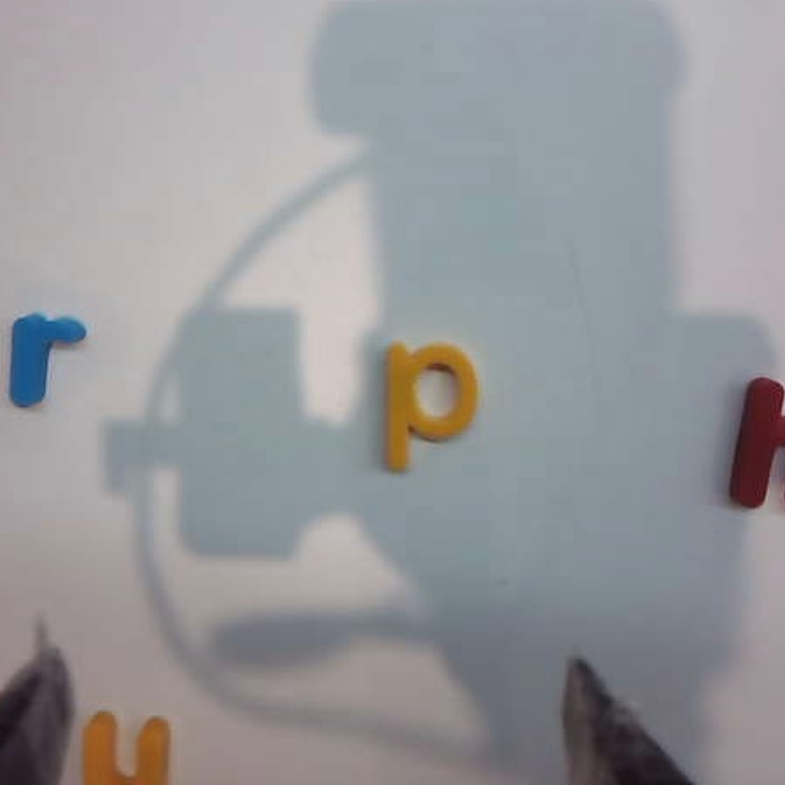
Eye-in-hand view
Question: Which way, and how far, should the hand shift sideways to be centered on the dark red letter at (x=768, y=430)? I need it in centimeters.
Answer: right: 9.9

Question: If the end effector travels 6.1 centimetres straight along where it's pointed, does it stop short of the dark red letter at (x=768, y=430)? Answer yes or no.
Answer: yes

